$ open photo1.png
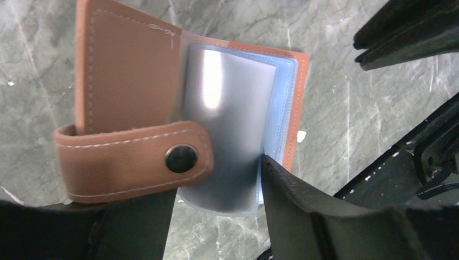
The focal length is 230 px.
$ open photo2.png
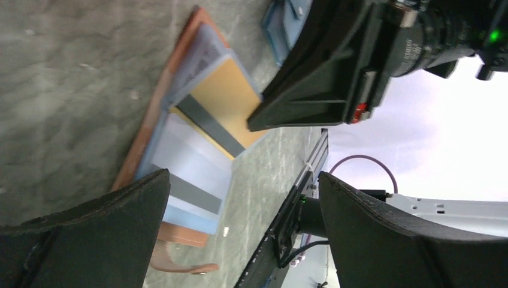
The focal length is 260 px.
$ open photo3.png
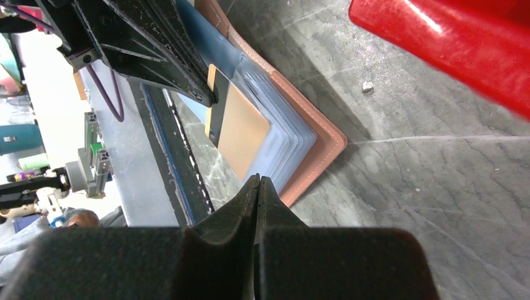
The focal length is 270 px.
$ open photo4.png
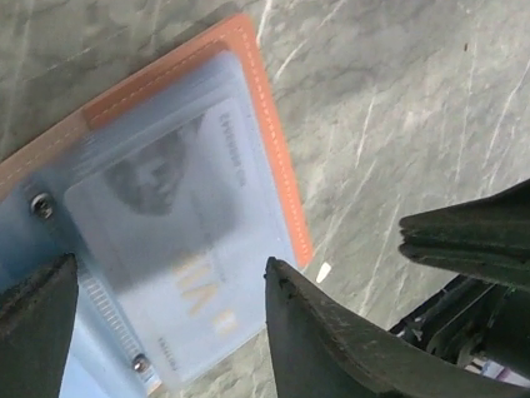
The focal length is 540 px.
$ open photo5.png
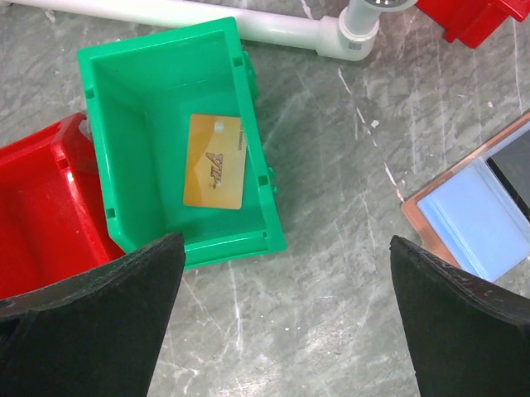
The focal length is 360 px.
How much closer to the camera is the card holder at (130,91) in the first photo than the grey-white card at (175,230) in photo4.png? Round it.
7 cm
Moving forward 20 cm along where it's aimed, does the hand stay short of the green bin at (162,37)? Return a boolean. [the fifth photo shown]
false
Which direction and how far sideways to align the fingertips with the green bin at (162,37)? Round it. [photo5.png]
left 10 cm
